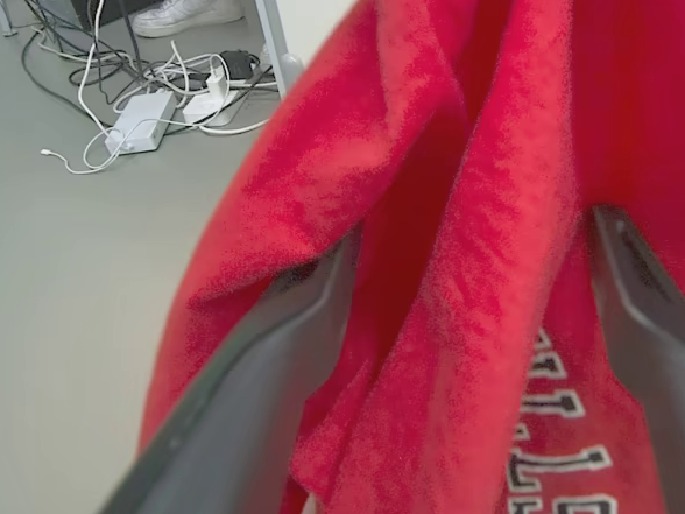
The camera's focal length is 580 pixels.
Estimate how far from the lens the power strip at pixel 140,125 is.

127 centimeters

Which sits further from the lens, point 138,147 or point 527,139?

point 138,147

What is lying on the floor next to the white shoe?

A tangle of black and white cables is lying on the floor next to the shoe.

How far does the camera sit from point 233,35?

172 centimeters

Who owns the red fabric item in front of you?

I can't tell from the photo who owns it.

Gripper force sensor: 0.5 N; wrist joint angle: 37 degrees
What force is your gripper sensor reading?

My gripper force sensor is reading 0.5 N.

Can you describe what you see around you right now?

A red piece of fabric with white, dark-edged lettering fills much of the view, close to my two dark gripper fingers. Behind it is a plain grey floor, with a tangle of black and white cables and some white electrical boxes at the top left. Part of a white shoe is also visible near the top edge.

